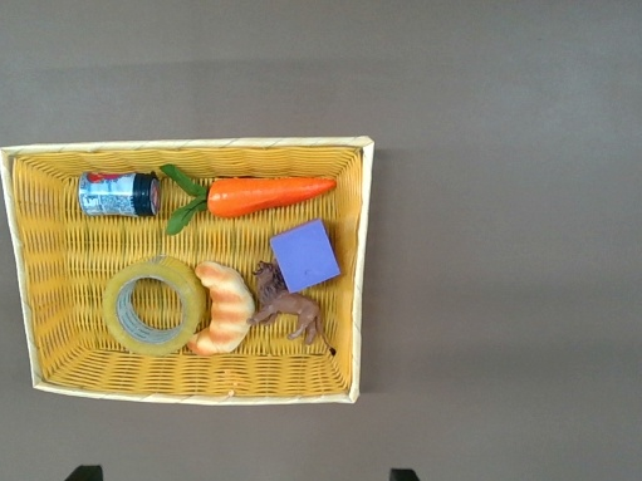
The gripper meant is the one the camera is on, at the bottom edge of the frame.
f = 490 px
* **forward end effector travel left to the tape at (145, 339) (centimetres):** 41.2
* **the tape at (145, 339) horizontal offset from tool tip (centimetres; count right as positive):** -14.9
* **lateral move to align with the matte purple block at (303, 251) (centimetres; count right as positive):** 3.5
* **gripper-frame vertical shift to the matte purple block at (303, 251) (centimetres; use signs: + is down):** -7.3
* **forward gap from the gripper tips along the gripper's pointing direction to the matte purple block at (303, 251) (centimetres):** 36.7
